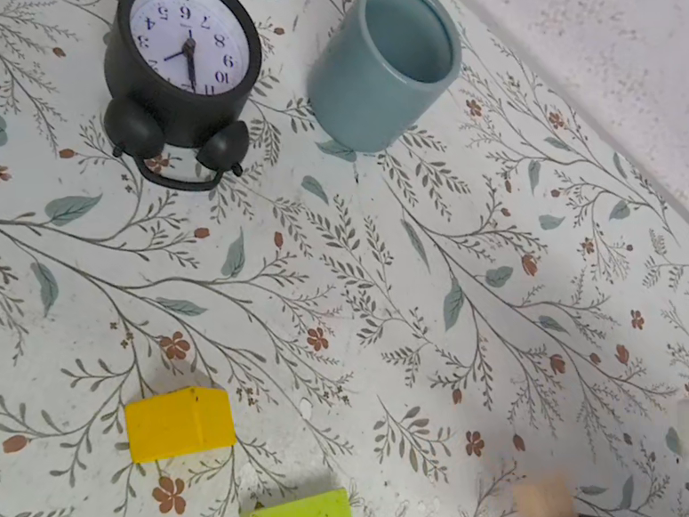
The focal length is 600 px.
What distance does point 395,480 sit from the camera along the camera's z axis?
361 millimetres

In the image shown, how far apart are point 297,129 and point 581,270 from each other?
26.1 centimetres

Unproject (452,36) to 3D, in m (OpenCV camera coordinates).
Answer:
(0.065, -0.129, 0.417)

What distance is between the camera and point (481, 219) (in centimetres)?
48.2

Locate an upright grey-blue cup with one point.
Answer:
[385, 62]

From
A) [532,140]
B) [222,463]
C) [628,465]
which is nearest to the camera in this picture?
[222,463]

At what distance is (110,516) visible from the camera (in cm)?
27.3

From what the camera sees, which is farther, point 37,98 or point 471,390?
point 471,390

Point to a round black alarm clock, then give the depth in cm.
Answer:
(183, 58), 36.1 cm

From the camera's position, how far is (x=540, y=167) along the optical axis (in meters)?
0.539

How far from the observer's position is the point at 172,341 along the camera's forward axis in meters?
0.323

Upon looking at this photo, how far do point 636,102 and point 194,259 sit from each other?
1.525 feet

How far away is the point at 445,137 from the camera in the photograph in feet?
1.624

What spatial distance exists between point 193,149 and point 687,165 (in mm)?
493

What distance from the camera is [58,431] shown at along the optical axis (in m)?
0.276

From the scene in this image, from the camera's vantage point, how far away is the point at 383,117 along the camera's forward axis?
406 mm

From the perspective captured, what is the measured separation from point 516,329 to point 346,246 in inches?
5.82

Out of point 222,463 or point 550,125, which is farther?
point 550,125

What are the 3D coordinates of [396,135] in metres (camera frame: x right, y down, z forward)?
(0.031, -0.074, 0.428)
